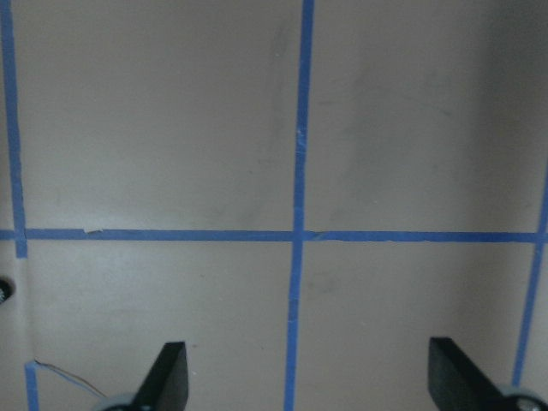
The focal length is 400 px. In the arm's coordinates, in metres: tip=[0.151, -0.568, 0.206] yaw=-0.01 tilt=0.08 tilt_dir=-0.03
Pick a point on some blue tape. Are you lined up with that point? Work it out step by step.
Blue tape: pixel (6, 21)
Going straight down, the gripper lands at: (273, 245)
Offset right in the picture ≈ -0.211 m
Offset up in the picture ≈ 0.195 m
Picture right, in the arm's axes = (cos(yaw), sin(yaw)) = (cos(-0.01), sin(-0.01)) = (1.000, -0.010)
Picture up, in the arm's axes = (-sin(yaw), cos(yaw)) = (0.010, 1.000)
Move = offset right × picture right + offset up × picture up = -0.211 × (1.000, -0.010) + 0.195 × (0.010, 1.000) = (-0.209, 0.197) m
New position = tip + move = (0.151, -0.568) + (-0.209, 0.197) = (-0.058, -0.371) m
Distance to move = √((-0.209)² + 0.197²) = 0.287 m
Lined up (within 0.02 m)? 0.287 ≥ 0.02, so no
